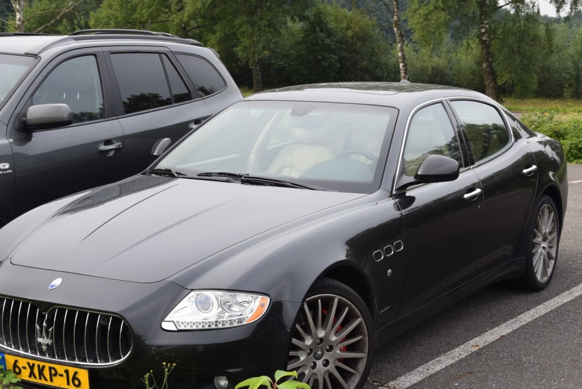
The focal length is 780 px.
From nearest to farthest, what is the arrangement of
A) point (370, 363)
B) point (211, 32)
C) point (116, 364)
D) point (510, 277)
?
point (116, 364)
point (370, 363)
point (510, 277)
point (211, 32)

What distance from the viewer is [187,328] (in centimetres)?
329

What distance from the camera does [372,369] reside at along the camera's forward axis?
4465 millimetres

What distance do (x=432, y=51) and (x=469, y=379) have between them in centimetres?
3809

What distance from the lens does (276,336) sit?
3387mm

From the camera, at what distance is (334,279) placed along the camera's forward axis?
12.8 feet

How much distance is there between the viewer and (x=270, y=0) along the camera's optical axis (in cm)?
5082

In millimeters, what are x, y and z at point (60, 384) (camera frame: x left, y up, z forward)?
(1005, -831, 3420)

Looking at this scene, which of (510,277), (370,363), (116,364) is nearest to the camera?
(116,364)

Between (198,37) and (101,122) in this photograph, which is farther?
(198,37)

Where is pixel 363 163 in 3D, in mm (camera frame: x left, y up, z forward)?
(-424, 180, 4561)

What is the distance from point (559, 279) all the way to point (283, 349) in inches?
151

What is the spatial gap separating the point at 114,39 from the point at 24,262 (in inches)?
131

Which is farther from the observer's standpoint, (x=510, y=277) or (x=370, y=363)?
(x=510, y=277)

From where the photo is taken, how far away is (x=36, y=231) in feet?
13.5

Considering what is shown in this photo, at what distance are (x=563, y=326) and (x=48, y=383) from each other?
3.43 metres

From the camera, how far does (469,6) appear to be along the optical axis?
126ft

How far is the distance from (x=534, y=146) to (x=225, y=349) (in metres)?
3.75

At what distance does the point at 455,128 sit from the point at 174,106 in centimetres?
264

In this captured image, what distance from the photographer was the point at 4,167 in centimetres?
532

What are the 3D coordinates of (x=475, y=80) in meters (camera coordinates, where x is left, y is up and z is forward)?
(-17.04, 10.46, 72.20)

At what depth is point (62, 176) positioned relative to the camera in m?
5.70

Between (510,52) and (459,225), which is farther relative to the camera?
(510,52)
